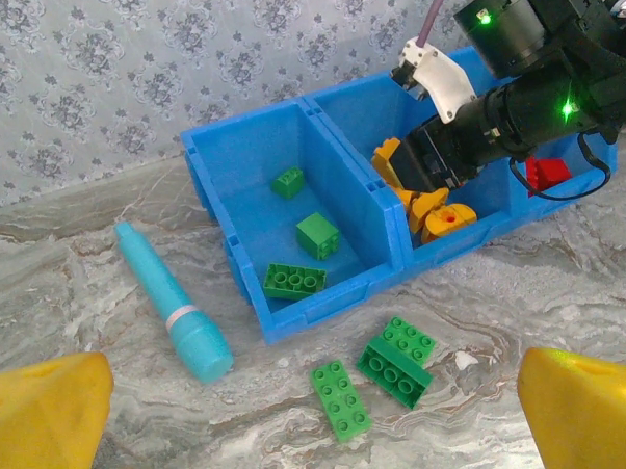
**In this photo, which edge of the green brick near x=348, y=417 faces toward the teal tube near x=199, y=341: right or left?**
Left

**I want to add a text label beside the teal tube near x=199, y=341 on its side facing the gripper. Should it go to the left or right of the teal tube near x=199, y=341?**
Right

